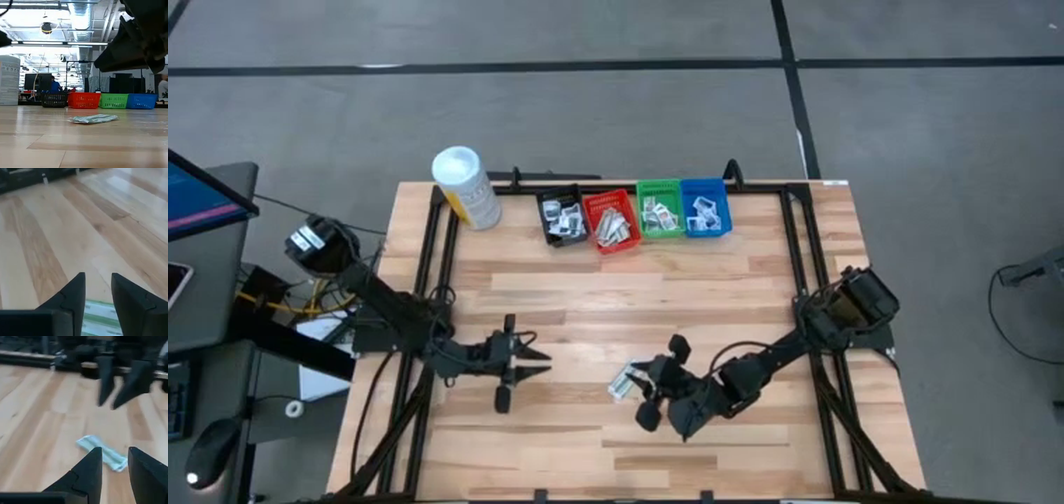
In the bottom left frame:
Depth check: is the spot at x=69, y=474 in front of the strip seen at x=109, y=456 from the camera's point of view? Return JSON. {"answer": true}
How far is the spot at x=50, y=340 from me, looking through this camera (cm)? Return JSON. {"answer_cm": 186.7}
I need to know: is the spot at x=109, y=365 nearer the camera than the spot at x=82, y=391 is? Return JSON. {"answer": true}
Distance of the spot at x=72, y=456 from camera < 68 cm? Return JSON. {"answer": true}
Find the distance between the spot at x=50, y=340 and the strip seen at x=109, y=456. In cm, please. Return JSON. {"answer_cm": 182.8}
